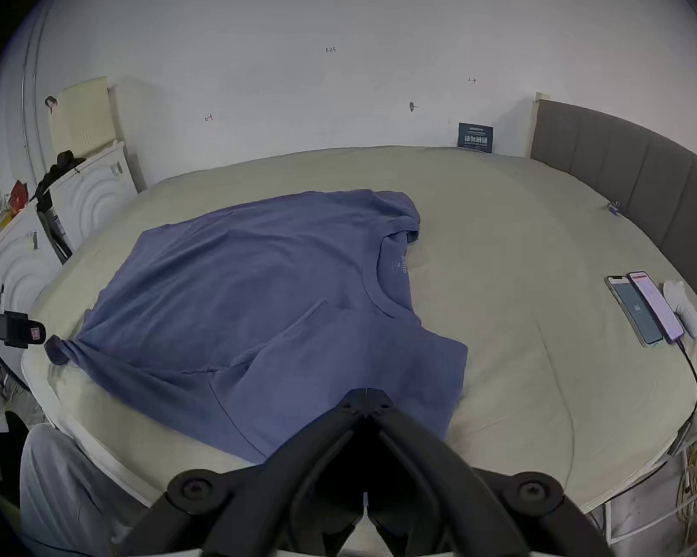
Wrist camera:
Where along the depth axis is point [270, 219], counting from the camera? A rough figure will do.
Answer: 420 millimeters.
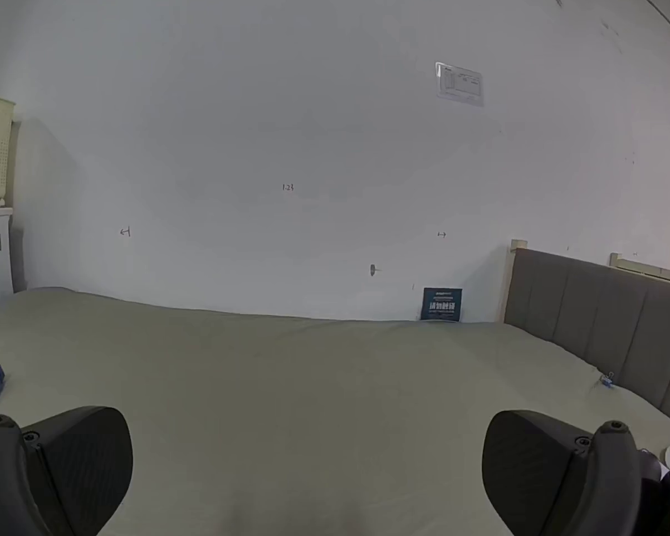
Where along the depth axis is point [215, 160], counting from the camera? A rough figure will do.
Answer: 1060 millimeters.
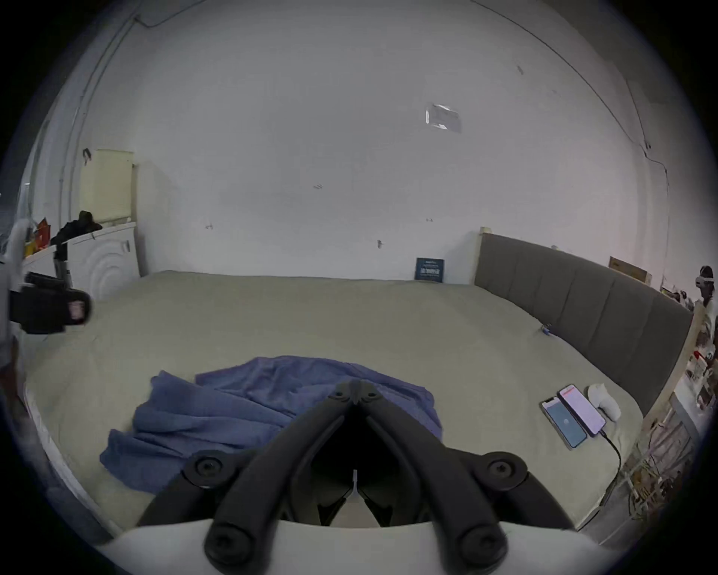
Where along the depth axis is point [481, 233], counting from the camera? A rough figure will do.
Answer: 1079 millimeters.
